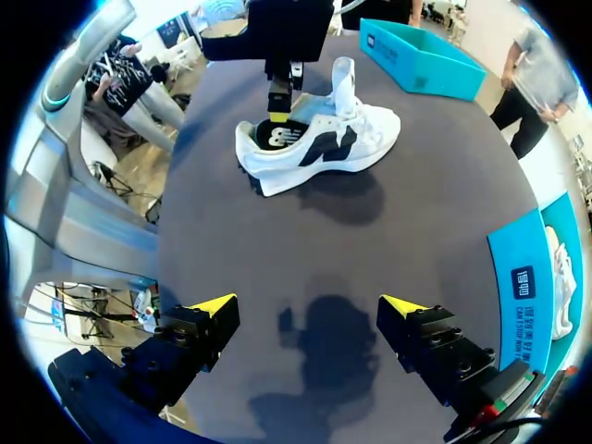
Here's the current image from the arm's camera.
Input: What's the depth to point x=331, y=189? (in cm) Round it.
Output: 31cm or so.
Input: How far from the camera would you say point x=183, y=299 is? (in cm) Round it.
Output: Around 28cm.
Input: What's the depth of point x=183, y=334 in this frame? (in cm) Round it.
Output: Depth: 6cm.
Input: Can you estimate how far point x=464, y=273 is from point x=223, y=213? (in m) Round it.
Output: Close to 0.43m.
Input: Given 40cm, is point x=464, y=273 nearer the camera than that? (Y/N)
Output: Y.
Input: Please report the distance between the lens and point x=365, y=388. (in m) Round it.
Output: Approximately 0.21m.
